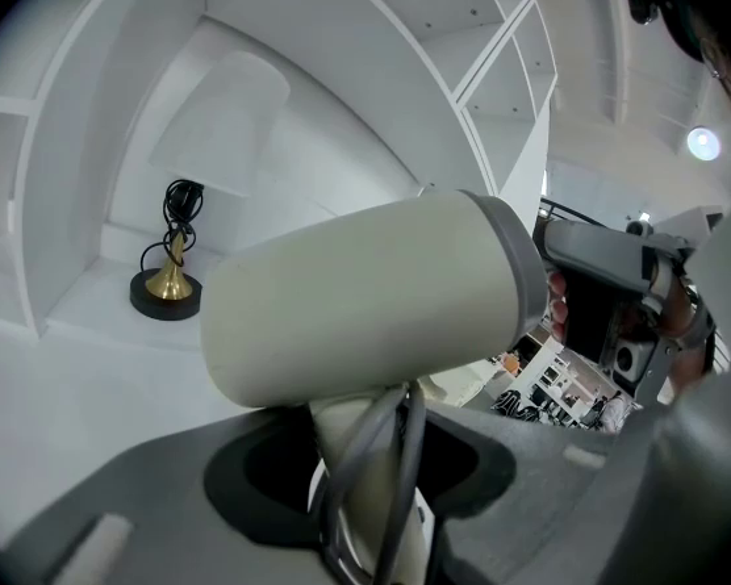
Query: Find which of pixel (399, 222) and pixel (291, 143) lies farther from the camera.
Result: pixel (291, 143)
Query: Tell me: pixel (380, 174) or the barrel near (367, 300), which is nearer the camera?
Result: Pretty sure it's the barrel near (367, 300).
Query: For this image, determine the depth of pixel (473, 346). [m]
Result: 0.076 metres, roughly.
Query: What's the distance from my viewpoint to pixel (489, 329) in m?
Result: Approximately 0.073 metres.
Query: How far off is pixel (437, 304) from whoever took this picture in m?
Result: Somewhere near 0.069 metres.
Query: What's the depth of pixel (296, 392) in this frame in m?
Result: That's 0.076 metres.
